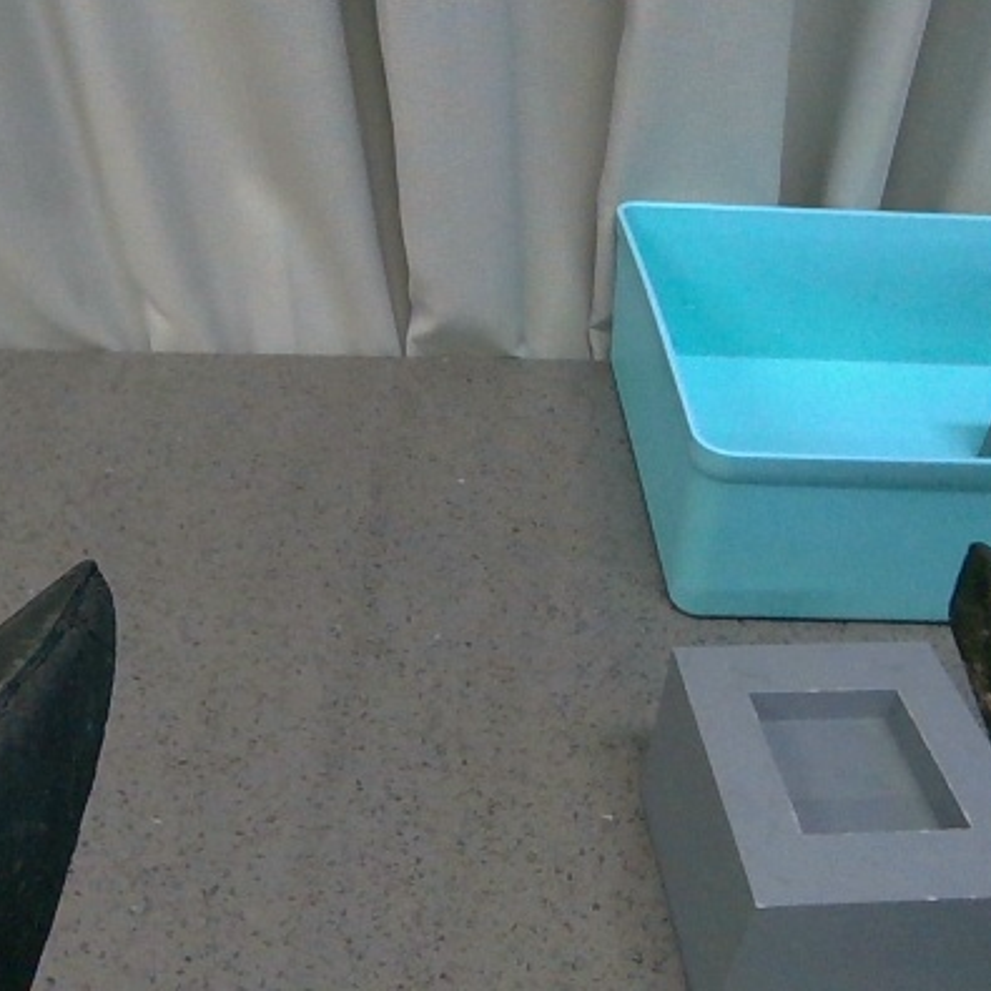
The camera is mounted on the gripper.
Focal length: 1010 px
Quick one: depth of the square-recess cube at (x=854, y=819), in cm? Roughly is fine. Digits only.
31
Lateral offset, tool tip to the square-recess cube at (x=854, y=819), in cm? Roughly is fine. Digits only. Use signs: + is right.
+12
